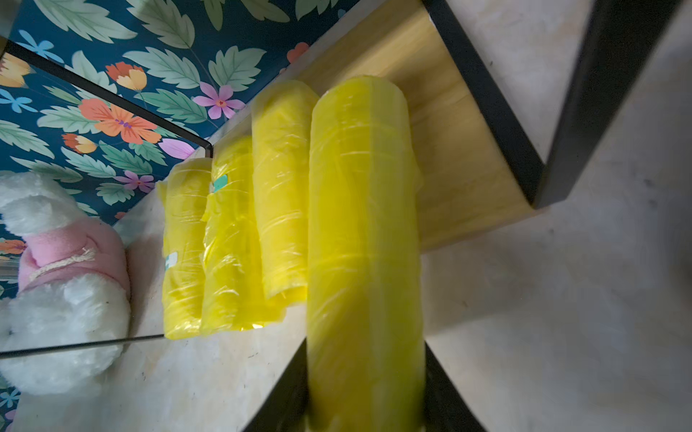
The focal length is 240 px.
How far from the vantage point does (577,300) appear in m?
0.106

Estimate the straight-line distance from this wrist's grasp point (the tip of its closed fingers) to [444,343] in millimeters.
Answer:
55

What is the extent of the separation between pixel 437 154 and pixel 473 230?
0.156 feet

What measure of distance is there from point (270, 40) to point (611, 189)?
0.335 meters

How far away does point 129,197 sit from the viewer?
47.0cm

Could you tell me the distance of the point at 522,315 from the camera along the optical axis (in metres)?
0.115

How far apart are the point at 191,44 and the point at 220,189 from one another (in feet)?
0.678

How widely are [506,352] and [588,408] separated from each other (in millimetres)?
30

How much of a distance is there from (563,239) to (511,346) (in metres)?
0.053

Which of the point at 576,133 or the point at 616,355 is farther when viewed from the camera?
the point at 616,355

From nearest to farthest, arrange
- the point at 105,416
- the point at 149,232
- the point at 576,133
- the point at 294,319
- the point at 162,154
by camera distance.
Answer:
the point at 576,133, the point at 294,319, the point at 105,416, the point at 149,232, the point at 162,154

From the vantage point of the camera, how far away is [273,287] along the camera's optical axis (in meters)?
0.124

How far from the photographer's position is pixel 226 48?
287 millimetres

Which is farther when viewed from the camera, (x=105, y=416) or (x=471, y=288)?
(x=105, y=416)

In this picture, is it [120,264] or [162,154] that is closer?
[120,264]

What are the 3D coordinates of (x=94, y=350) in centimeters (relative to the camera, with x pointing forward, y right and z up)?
(26.3, -28.5, -14.2)

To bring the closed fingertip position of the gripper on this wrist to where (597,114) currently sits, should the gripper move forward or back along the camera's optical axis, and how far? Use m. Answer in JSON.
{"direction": "back", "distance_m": 0.038}

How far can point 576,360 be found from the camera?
10.2 centimetres

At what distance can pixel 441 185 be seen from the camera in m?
0.142

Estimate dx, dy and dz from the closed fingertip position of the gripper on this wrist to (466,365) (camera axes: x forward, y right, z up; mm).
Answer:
(27, 50, -21)

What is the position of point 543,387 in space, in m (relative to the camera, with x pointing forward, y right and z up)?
(0.105, 0.081, -0.072)

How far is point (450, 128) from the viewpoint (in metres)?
0.146

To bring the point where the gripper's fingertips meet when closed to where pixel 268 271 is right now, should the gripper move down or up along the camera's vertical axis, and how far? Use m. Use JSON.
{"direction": "up", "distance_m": 0.020}

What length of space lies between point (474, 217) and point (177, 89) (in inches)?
15.10

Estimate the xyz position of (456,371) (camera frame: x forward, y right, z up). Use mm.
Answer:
(122, 50, -76)

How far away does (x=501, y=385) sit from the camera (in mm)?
112

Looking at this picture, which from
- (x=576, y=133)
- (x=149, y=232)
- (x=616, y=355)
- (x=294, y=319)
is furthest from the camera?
(x=149, y=232)
